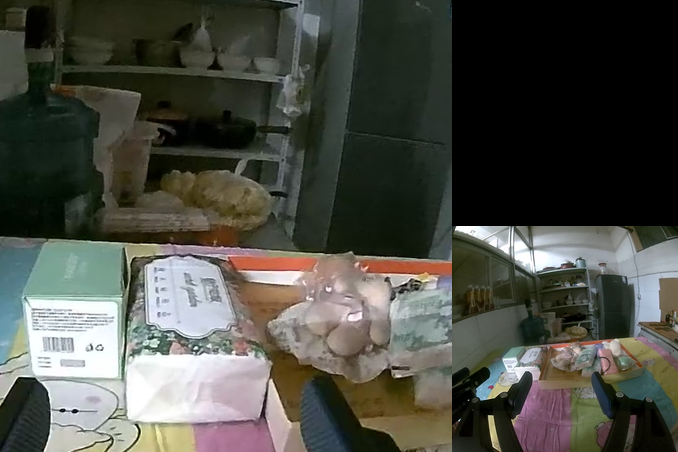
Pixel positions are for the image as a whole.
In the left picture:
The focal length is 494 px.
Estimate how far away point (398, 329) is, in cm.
33.4
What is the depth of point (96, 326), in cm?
31.3
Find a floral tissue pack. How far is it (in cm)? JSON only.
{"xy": [192, 330], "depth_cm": 29.2}
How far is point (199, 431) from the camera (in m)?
0.290
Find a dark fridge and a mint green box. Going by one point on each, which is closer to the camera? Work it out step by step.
Dark fridge: pixel (393, 114), depth ≈ 186.7 cm
Mint green box: pixel (77, 311), depth ≈ 30.7 cm
Depths: 30.7 < 186.7
Closer to the camera: mint green box
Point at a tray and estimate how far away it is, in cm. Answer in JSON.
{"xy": [285, 431], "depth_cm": 25.8}
